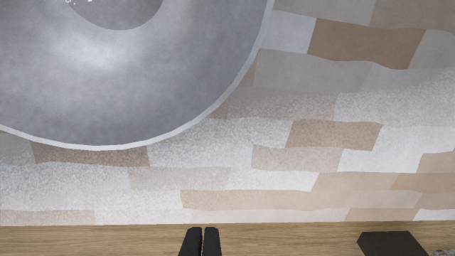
Lateral shift needed to align the end effector with the point at x=335, y=8? Measure in meters. Return JSON. Count right as positive. -> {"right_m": 0.079}
Tell me how the hand must move, in its own frame, to be at the point at x=52, y=119. Measure in meters. Return JSON. Count right and down and forward as positive. -> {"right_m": -0.083, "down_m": -0.018, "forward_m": 0.058}
Would a 0.2m advance of the TCP along its approach vector fall short of the point at x=335, y=8? Return JSON. -> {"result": false}
how far in front of the tool tip is the point at x=313, y=107, along the approach
Measure in meters. Return JSON. -> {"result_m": 0.132}
What lateral offset do the fingertips have to make up to be aligned with the point at x=313, y=107? Measure in meters. Return JSON. Positive means right. -> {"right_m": 0.077}
